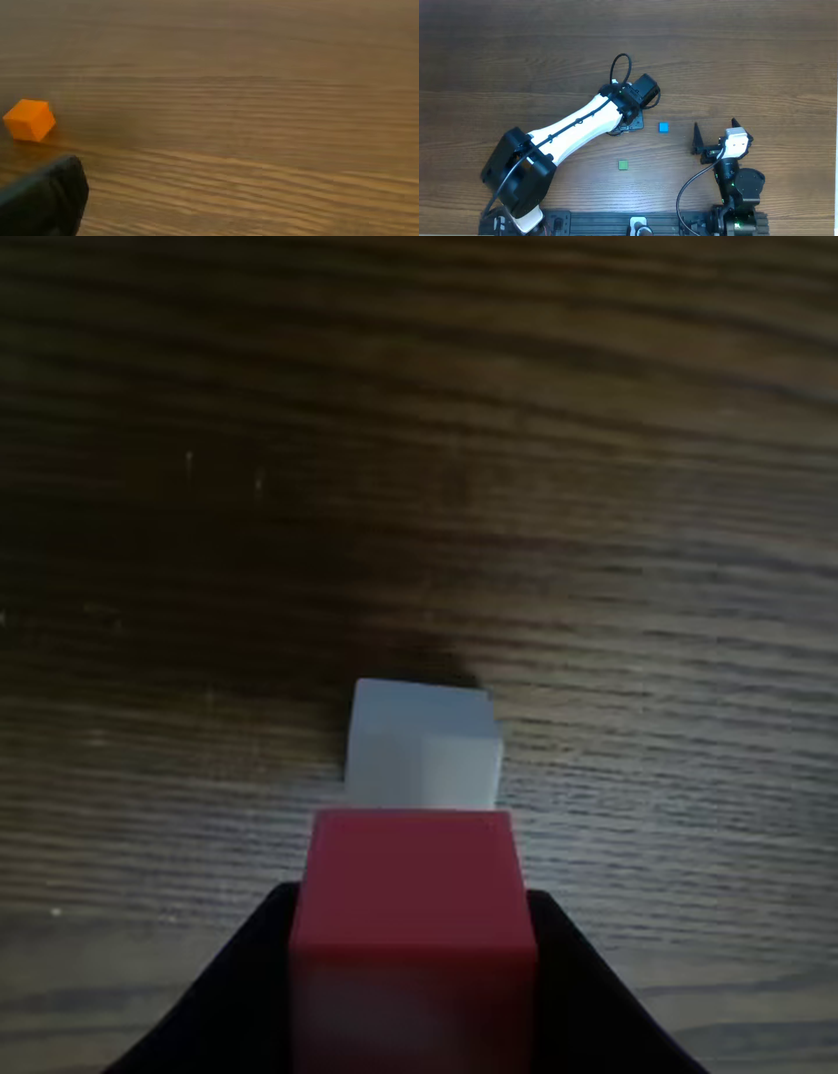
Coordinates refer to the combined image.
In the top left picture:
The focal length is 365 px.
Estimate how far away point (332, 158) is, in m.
0.315
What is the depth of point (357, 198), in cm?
28.2
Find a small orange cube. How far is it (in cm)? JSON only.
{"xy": [29, 120], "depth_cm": 31.7}
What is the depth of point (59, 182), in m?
0.086
